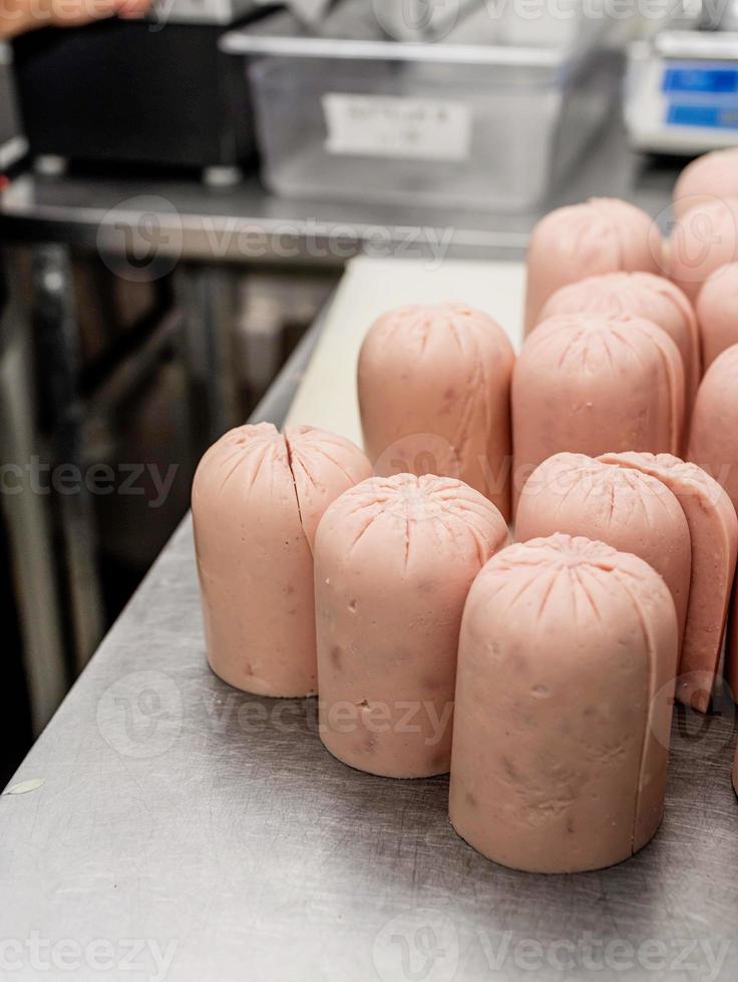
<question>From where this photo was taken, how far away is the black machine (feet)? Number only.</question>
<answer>6.7</answer>
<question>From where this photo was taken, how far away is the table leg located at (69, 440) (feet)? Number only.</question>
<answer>6.8</answer>
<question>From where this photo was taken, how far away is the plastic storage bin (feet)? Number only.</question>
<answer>6.4</answer>
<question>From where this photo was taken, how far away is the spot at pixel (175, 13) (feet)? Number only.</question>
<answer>6.5</answer>
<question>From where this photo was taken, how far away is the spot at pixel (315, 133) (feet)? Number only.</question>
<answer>6.7</answer>
